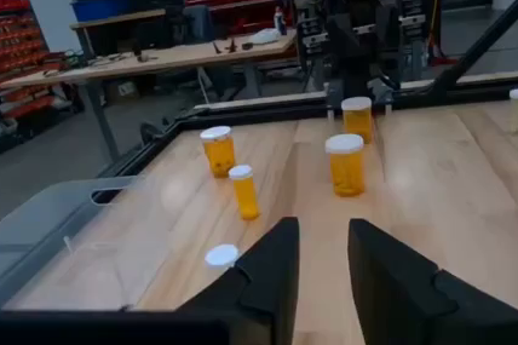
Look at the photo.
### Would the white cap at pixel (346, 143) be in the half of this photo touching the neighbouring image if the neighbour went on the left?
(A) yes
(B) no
B

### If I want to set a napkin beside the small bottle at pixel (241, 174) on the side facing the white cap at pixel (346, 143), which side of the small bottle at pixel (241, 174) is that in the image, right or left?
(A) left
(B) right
B

